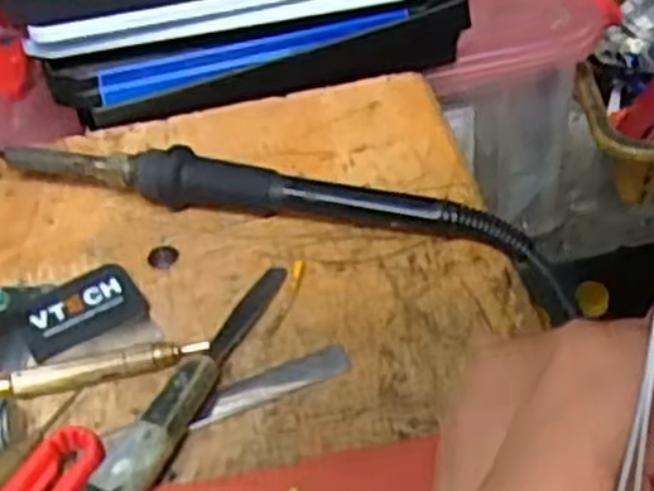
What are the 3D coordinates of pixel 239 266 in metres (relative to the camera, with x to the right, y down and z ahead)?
(-0.030, 0.008, 0.325)

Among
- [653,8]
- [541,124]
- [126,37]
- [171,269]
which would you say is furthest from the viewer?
[653,8]

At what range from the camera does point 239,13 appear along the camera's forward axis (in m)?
0.397

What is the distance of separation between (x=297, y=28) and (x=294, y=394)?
18.7 cm

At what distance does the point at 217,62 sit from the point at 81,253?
0.347ft

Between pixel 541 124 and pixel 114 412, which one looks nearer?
pixel 114 412

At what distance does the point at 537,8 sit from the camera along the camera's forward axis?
0.479 m

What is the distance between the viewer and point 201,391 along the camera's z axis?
0.276m

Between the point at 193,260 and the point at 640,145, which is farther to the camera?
the point at 640,145

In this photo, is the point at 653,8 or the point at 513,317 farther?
the point at 653,8

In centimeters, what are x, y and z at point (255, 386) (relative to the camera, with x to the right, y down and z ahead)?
(-2.2, 4.4, 28.5)

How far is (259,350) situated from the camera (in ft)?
0.973

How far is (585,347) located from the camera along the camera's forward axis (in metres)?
0.163

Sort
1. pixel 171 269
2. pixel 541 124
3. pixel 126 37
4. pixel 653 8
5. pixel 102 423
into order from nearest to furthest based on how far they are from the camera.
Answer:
pixel 102 423
pixel 171 269
pixel 126 37
pixel 541 124
pixel 653 8

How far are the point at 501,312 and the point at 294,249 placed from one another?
0.255 ft

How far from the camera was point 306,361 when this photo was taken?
0.955 ft

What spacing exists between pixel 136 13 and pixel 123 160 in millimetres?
75

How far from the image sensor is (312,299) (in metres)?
0.309

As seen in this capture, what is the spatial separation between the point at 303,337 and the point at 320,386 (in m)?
0.020

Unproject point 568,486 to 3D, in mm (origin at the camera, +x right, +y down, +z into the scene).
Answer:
(41, 41, 154)

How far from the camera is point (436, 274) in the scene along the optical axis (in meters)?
0.312

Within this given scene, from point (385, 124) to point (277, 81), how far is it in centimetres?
5.6

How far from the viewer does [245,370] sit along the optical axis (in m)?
0.290
